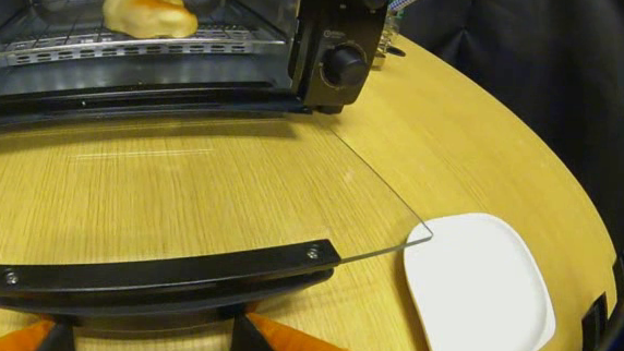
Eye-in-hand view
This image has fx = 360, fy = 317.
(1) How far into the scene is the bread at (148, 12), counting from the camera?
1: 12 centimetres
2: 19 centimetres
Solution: 2
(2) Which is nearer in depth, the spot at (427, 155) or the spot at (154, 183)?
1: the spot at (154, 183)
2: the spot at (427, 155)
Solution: 1
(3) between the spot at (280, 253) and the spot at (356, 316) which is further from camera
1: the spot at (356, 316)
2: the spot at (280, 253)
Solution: 1
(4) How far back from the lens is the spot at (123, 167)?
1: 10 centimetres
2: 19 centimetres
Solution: 2
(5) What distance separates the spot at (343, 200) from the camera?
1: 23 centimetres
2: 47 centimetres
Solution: 1
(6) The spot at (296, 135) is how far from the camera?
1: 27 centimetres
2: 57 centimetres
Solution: 1
